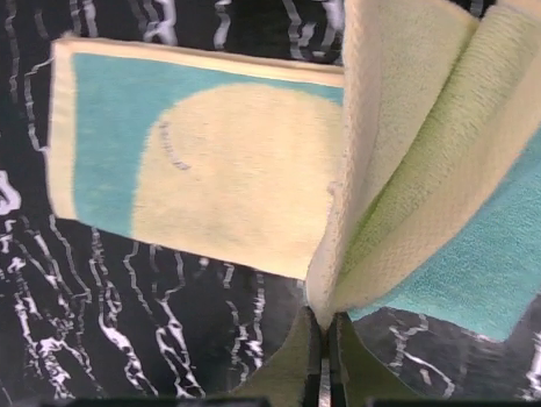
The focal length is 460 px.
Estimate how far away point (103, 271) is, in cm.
34.6
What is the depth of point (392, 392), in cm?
8.2
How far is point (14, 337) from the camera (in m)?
0.412
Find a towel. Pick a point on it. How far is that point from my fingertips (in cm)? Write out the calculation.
Where the fingertips would meet: at (325, 320), depth ≈ 14.9 cm
Towel: at (175, 142), depth ≈ 27.1 cm
Forward = object depth − fingertip depth = 27.1 − 14.9 = 12.2 cm
Right of the fingertips ≈ -9.1 cm
Down from the fingertips ≈ -9.0 cm
Straight-line distance = √(forward² + right² + down²) = √(12.2² + (-9.1)² + (-9.0)²) = 17.7 cm
